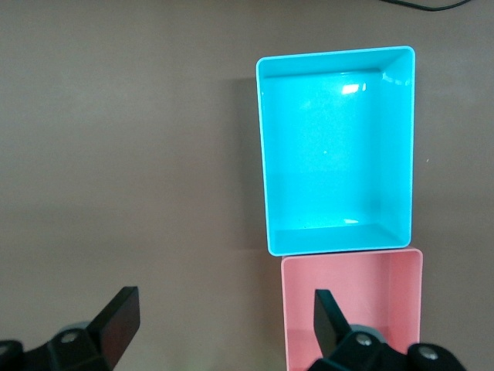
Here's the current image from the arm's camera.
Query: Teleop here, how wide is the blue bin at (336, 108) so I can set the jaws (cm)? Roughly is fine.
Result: 26 centimetres
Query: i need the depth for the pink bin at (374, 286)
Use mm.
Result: 609 millimetres
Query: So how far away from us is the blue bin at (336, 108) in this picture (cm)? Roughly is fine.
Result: 56 centimetres
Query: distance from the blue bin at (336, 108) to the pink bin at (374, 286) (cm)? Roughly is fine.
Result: 37 centimetres
